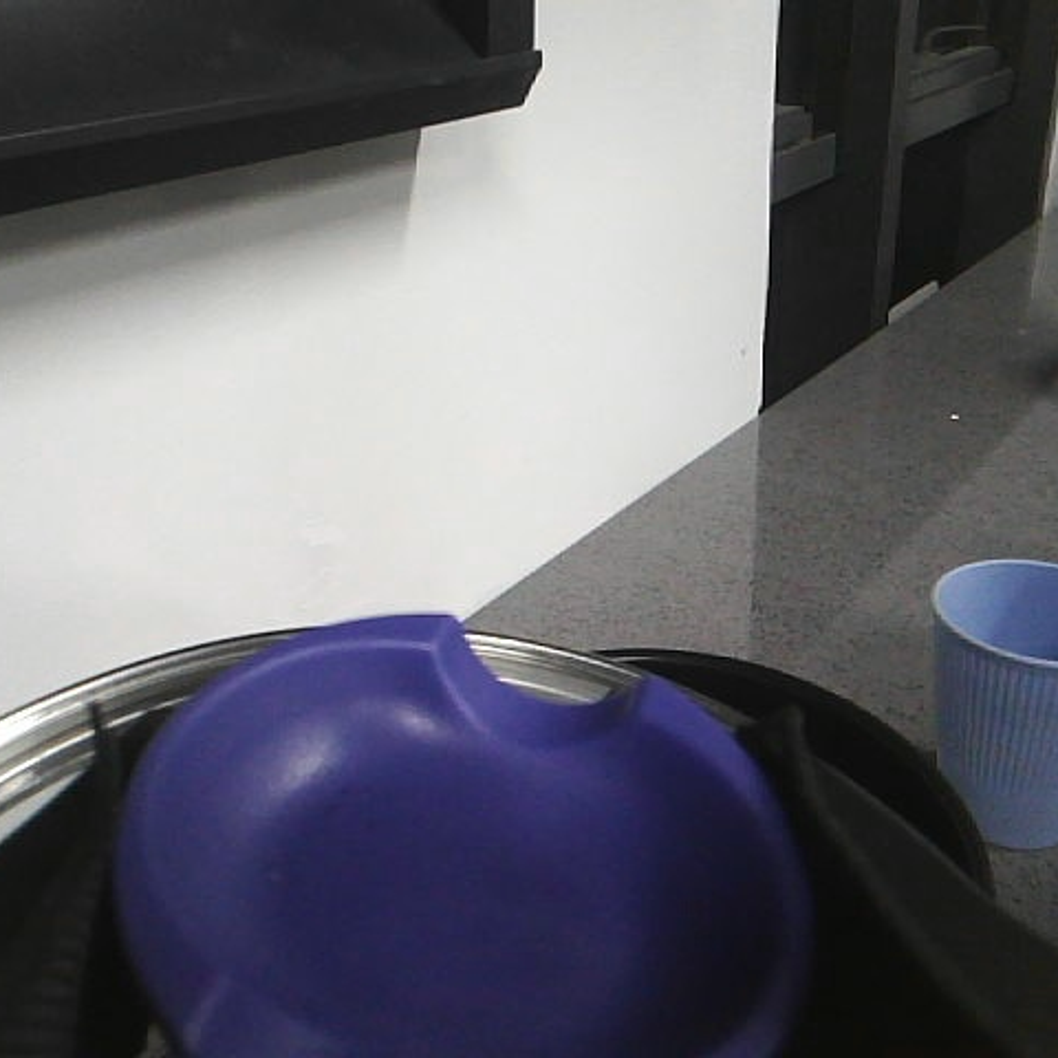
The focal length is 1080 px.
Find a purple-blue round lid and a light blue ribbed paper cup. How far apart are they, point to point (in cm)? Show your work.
Purple-blue round lid: pixel (389, 854), depth: about 9.0 cm
Light blue ribbed paper cup: pixel (1041, 640), depth: about 48.4 cm
Difference across the image: about 26.3 cm
Depth difference = 48.4 - 9.0 = 39.4 cm
Straight-line distance = sqrt(difference across the image^2 + depth difference^2) = sqrt(26.3^2 + 39.4^2) = 47.4 cm
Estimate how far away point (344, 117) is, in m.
0.417
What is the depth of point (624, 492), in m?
0.784
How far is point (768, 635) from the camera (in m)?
0.630
